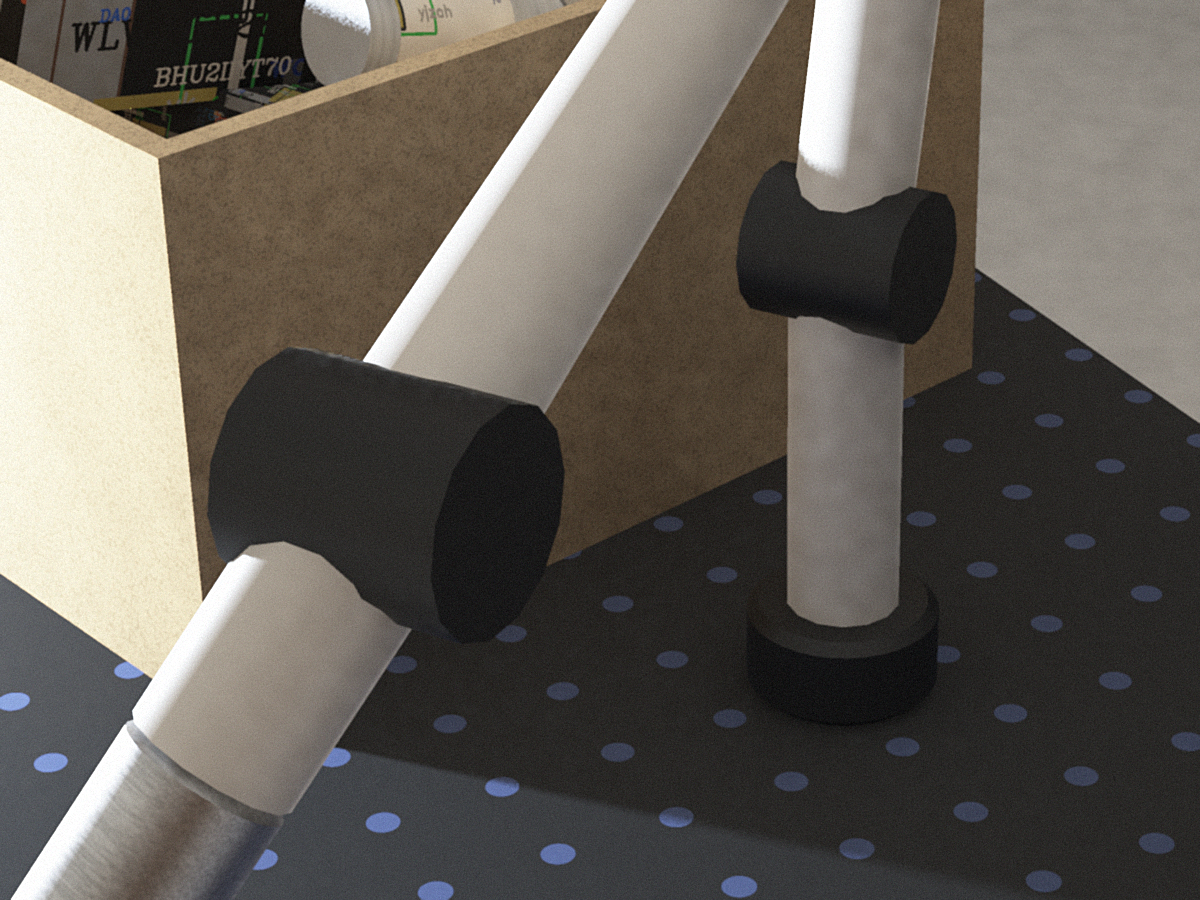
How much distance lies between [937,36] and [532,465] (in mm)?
643

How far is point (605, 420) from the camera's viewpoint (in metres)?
1.221

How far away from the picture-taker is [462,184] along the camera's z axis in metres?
1.127

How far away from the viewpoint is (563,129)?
2.476 feet

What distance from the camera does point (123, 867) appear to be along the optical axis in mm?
666

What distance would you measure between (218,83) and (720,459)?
0.282 metres

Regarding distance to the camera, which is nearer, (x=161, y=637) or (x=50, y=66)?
(x=161, y=637)

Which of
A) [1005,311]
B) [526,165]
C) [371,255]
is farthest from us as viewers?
[1005,311]

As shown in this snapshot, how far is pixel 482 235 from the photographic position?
72.0cm

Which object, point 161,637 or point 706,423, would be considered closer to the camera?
point 161,637

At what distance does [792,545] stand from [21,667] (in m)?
0.293

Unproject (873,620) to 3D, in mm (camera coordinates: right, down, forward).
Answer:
(97, 60, 1118)

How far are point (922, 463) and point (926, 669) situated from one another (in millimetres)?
182

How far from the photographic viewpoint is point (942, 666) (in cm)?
115.7

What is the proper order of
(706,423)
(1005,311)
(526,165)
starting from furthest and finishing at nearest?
(1005,311) → (706,423) → (526,165)

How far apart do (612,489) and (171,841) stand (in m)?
0.584

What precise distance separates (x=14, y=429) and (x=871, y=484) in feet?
1.071

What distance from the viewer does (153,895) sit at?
666 mm

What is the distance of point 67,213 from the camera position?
3.583 ft

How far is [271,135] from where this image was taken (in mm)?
1061

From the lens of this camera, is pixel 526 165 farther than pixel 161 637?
No

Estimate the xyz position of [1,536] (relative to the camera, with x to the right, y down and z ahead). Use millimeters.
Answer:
(-232, 33, 1222)

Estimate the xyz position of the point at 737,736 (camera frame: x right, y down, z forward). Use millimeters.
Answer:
(49, 102, 1120)
